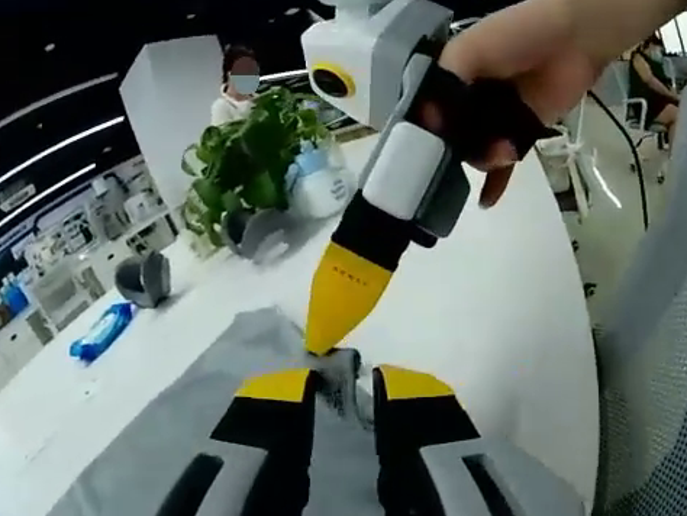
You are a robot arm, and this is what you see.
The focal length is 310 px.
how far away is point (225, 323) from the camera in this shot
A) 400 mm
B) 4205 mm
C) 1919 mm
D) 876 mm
A) 400 mm
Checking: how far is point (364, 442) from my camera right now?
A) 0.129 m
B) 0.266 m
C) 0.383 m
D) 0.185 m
D) 0.185 m
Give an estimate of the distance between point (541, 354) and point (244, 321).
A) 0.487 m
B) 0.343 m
B) 0.343 m
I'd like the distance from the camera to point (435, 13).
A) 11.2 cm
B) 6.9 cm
A) 11.2 cm
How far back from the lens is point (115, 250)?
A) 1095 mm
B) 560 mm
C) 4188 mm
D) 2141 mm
D) 2141 mm
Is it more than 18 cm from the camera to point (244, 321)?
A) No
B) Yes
B) Yes
